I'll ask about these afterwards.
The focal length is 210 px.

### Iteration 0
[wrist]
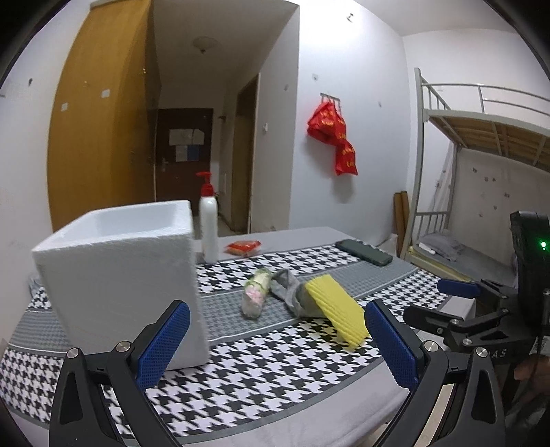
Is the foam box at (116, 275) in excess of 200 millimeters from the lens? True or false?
False.

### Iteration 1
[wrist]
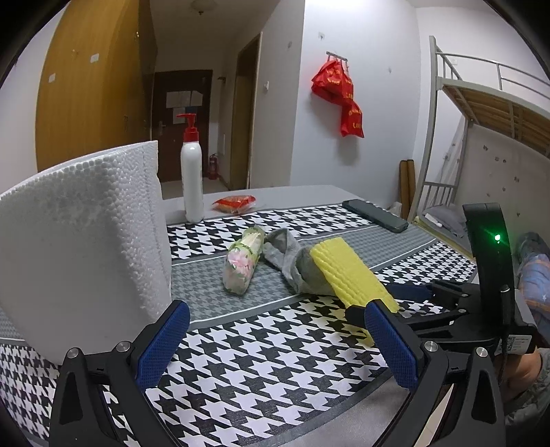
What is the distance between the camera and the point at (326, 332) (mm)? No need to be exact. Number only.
190
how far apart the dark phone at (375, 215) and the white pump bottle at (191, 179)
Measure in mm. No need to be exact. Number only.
389
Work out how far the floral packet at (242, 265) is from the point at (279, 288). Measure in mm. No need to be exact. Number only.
53
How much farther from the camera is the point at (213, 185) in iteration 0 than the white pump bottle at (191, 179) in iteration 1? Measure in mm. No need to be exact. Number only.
3470
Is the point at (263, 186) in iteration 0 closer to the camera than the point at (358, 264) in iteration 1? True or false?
False.

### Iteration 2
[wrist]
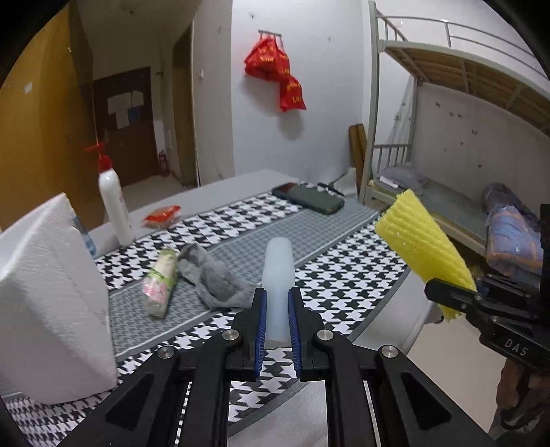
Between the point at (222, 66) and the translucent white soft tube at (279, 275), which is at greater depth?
point at (222, 66)
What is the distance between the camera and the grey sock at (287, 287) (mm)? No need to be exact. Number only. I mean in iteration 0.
365

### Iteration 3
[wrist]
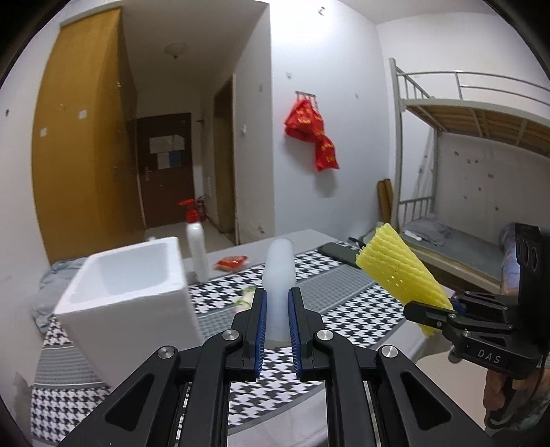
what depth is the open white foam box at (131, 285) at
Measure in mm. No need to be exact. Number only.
300
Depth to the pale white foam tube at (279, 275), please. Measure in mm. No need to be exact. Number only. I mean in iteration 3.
139

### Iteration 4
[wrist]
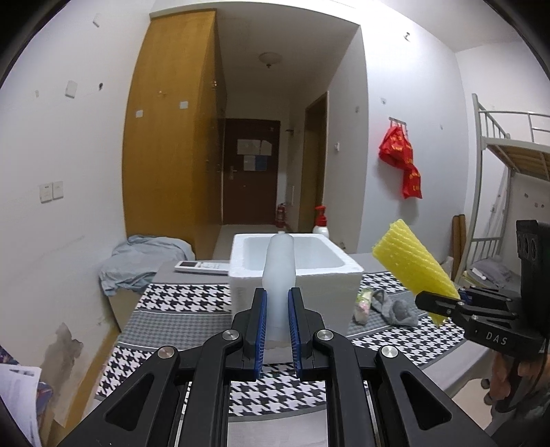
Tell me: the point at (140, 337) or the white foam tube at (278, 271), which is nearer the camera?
white foam tube at (278, 271)
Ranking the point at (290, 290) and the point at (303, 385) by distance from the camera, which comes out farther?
point at (303, 385)
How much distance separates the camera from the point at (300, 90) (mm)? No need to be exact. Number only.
2866
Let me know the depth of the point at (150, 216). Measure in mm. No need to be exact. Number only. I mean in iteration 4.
1389
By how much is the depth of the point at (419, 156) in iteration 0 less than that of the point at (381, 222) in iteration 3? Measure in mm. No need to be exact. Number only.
1096

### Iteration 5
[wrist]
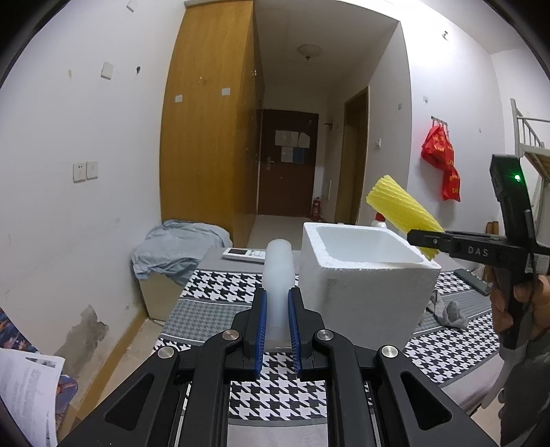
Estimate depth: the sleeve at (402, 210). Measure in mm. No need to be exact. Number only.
211
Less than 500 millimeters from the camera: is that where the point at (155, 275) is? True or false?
False.
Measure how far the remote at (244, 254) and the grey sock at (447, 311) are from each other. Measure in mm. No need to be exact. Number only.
530
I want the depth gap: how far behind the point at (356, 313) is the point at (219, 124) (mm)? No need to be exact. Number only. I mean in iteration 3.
2147
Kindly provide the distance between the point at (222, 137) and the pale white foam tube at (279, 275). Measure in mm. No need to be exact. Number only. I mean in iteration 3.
2938
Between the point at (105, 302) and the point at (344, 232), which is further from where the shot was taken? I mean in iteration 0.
point at (344, 232)
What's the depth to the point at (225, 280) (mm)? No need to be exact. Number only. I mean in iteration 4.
552
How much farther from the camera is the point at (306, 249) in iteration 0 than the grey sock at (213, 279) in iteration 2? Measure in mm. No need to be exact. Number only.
352
